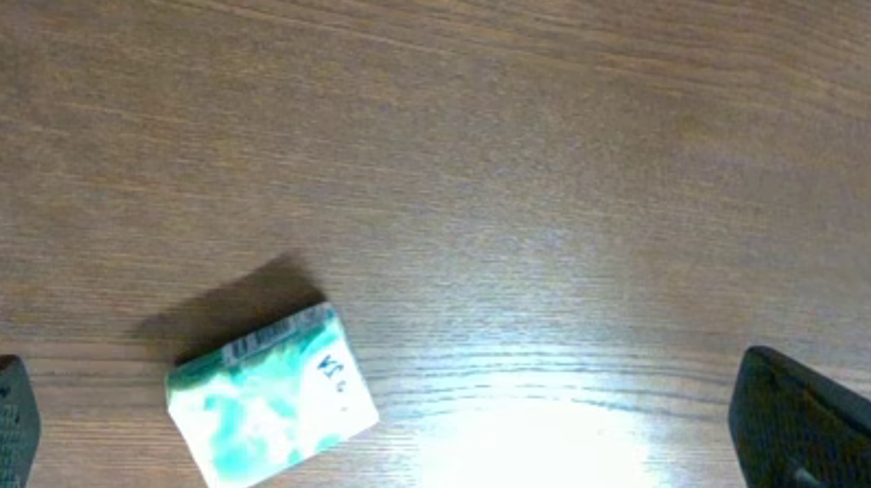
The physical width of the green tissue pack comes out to 72 mm.
